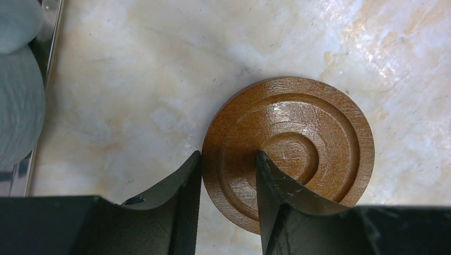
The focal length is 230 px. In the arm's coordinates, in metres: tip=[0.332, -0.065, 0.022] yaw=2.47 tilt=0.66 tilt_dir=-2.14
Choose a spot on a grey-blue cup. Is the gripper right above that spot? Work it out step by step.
Grey-blue cup: at (18, 95)
Spot straight below the gripper: (229, 157)
Offset right in the picture ≈ -0.108 m
Offset up in the picture ≈ 0.041 m
Picture right, in the arm's axes = (cos(yaw), sin(yaw)) = (cos(2.47), sin(2.47)) = (-0.783, 0.622)
Picture up, in the arm's axes = (-sin(yaw), cos(yaw)) = (-0.622, -0.783)
Move = offset right × picture right + offset up × picture up = -0.108 × (-0.783, 0.622) + 0.041 × (-0.622, -0.783) = (0.059, -0.099) m
New position = tip + move = (0.332, -0.065) + (0.059, -0.099) = (0.391, -0.164) m
Length of the move = √(0.059² + (-0.099)²) = 0.115 m
Lined up (within 0.02 m)? 0.115 ≥ 0.02, so no
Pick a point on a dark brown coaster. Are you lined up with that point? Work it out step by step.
Dark brown coaster: at (308, 138)
Spot straight below the gripper: (229, 157)
Offset right in the picture ≈ 0.051 m
Offset up in the picture ≈ 0.013 m
Picture right, in the arm's axes = (cos(yaw), sin(yaw)) = (cos(2.47), sin(2.47)) = (-0.783, 0.622)
Picture up, in the arm's axes = (-sin(yaw), cos(yaw)) = (-0.622, -0.783)
Move = offset right × picture right + offset up × picture up = 0.051 × (-0.783, 0.622) + 0.013 × (-0.622, -0.783) = (-0.048, 0.022) m
New position = tip + move = (0.332, -0.065) + (-0.048, 0.022) = (0.284, -0.043) m
Length of the move = √((-0.048)² + 0.022²) = 0.053 m
Lined up (within 0.02 m)? 0.053 ≥ 0.02, so no
